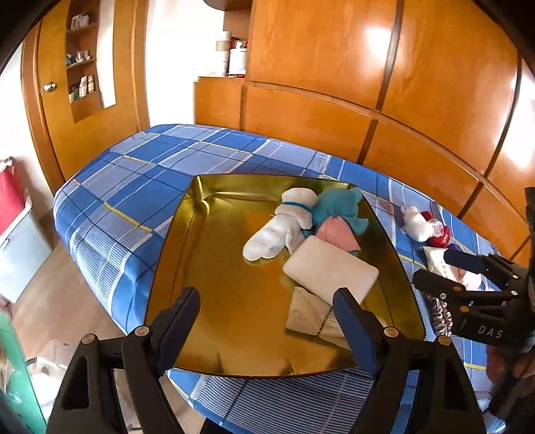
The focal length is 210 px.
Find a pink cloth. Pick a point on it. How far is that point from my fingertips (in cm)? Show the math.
Where the fingertips would meet: at (265, 286), depth ≈ 13.1 cm
Pink cloth: at (334, 235), depth ≈ 24.4 cm
Ahead = object depth - fingertip depth = 24.4 - 13.1 = 11.3 cm
Right of the fingertips ≈ 8.5 cm
Down from the fingertips ≈ -3.2 cm
Straight-line distance = √(ahead² + right² + down²) = √(11.3² + 8.5² + (-3.2)²) = 14.5 cm
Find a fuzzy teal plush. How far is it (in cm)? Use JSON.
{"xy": [338, 207], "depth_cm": 26.0}
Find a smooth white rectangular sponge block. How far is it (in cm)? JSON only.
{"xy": [329, 268], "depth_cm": 20.6}
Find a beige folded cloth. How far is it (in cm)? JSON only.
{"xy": [306, 312], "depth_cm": 18.7}
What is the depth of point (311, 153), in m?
0.490
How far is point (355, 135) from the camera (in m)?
0.462
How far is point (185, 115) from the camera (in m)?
1.225
